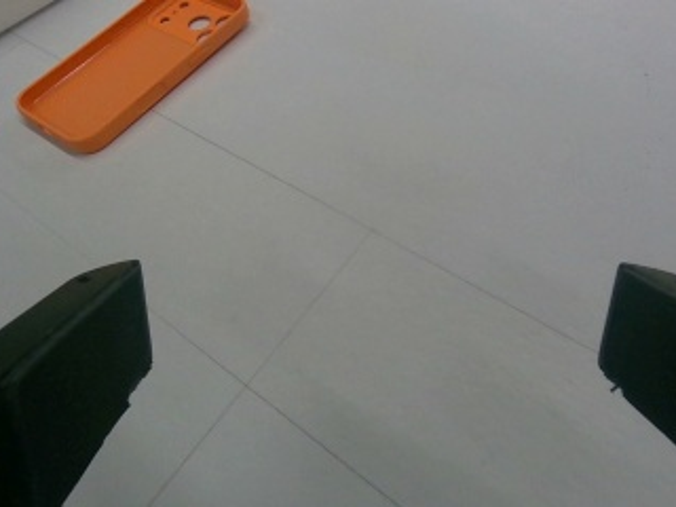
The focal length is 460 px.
Query: So how far away from us is the surface at <212, 148> in this picture? In cm, please. Number only.
Result: 26.1
Query: How far does the surface at <58, 347> lie from the point of view of this shot? In cm, please. Number only.
Result: 6.3
Query: camera to the surface at <495, 353> distance pls
In cm, please. Number only.
Result: 19.0
Query: In this image, which is closer: the surface at <588, 186> or the surface at <516, 408>?
Result: surface at <516, 408>
Query: depth of the surface at <309, 370>
In cm, please. Number only.
Result: 19.2
